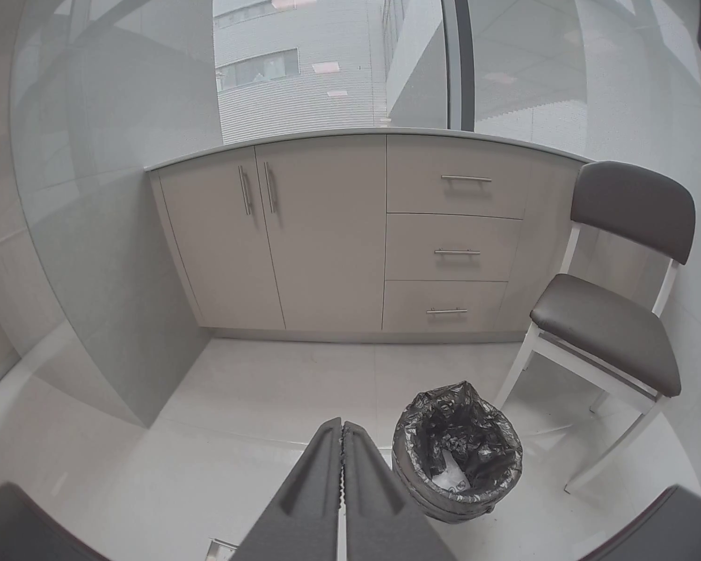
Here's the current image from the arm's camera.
How big is the depth gap between the spot at pixel (303, 241) and the spot at pixel (335, 154)?

Something like 12.5 centimeters.

What is the range offset of the spot at pixel (176, 357) behind the spot at pixel (332, 173)?

14.0 centimeters, approximately.

So how far away from us is the spot at pixel (428, 173) in this picture?

It's about 64.2 centimeters away.

How far back from the lens is the spot at pixel (320, 259)?

78.5 centimeters, roughly.

is the spot at pixel (541, 393) further away than 56 centimeters from cam
Answer yes or no.

Yes.

how far the spot at pixel (303, 241) from the spot at pixel (335, 154)

About 28.0 centimeters, straight-line.

